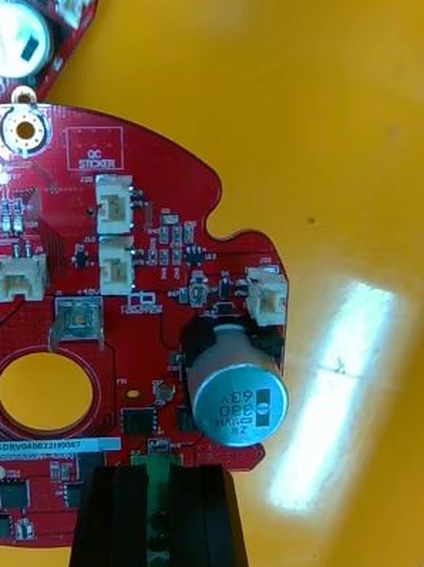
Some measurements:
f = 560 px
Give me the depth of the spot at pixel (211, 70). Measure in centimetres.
14.8 cm
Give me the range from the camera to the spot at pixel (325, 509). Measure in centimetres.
20.0 cm
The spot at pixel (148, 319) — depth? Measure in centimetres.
11.6 cm
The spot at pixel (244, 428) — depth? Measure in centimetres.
10.6 cm
